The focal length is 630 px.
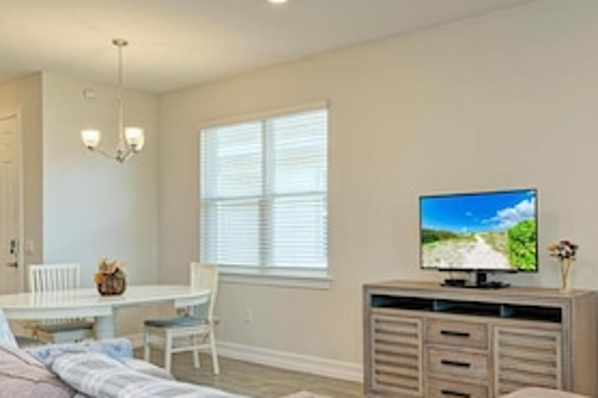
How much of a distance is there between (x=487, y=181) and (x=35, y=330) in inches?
160

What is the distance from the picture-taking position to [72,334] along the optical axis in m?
4.88

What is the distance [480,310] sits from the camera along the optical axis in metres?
3.89

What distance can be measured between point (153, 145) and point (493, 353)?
4.54m

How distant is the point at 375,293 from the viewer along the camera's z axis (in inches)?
169

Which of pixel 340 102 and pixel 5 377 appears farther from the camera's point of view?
pixel 340 102

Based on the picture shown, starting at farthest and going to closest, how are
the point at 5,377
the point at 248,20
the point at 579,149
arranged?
the point at 248,20 → the point at 579,149 → the point at 5,377

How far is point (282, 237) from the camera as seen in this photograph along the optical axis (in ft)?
18.6

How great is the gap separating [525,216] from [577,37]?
1.16 metres

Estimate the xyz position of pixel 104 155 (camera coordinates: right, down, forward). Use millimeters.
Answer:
(-1848, -405, 6515)

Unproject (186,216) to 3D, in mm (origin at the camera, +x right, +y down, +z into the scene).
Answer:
(-1110, 189, 6674)

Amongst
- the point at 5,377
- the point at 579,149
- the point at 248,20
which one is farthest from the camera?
the point at 248,20

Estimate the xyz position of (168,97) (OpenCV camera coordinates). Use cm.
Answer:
(-131, -104, 691)

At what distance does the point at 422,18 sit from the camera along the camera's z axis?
4373 mm

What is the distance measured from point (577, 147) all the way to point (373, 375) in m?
2.04

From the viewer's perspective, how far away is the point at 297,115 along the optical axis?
556 cm

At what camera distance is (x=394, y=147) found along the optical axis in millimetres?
4771

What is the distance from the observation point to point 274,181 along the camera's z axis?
5.76 m

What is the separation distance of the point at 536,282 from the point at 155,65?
3784mm

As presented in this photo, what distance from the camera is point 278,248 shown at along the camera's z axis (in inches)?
225

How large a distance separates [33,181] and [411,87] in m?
3.68

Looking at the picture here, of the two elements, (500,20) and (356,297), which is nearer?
(500,20)

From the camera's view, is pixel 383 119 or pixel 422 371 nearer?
pixel 422 371
